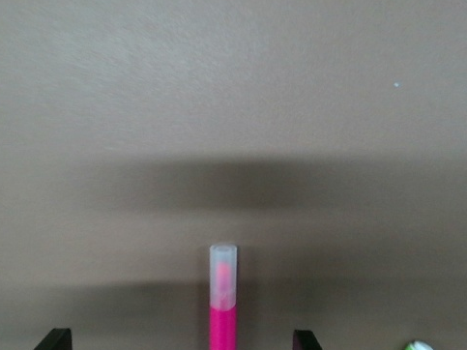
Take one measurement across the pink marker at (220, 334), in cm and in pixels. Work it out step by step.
Physical span ≈ 1.6 cm
Endpoints: (209, 334), (236, 334)
Apparent span = 236 - 209 = 27 px
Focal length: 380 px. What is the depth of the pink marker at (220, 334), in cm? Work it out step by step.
Distance = focal length * physical span / apparent span = 380 * 1.6 / 27 = 22.5 cm
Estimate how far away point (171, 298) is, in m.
0.224
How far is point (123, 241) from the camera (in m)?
0.217
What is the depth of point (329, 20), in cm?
19.2
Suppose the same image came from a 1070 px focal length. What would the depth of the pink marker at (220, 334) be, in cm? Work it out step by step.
Distance = focal length * physical span / apparent span = 1070 * 1.6 / 27 = 63.4 cm
